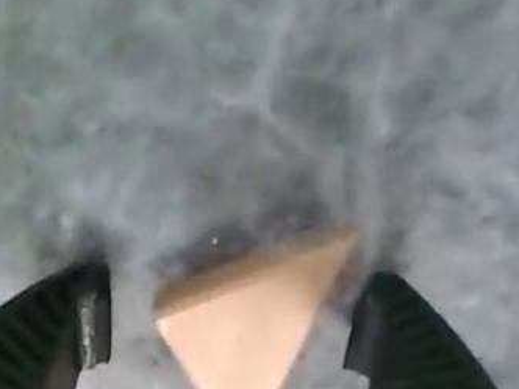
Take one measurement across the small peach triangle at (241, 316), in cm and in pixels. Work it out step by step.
Physical span: about 2.3 cm
Edges: (178, 284), (302, 348)
Apparent span = sqrt((302 - 178)^2 + (348 - 284)^2) = 140 px
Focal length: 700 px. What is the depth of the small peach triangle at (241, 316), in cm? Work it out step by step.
Depth = focal length * physical span / apparent span = 700 * 2.3 / 140 = 11.5 cm
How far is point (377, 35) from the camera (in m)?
0.10
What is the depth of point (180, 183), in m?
0.11
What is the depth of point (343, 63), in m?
0.10
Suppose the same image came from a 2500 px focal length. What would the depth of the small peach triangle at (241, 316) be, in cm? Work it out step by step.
Depth = focal length * physical span / apparent span = 2500 * 2.3 / 140 = 41.1 cm
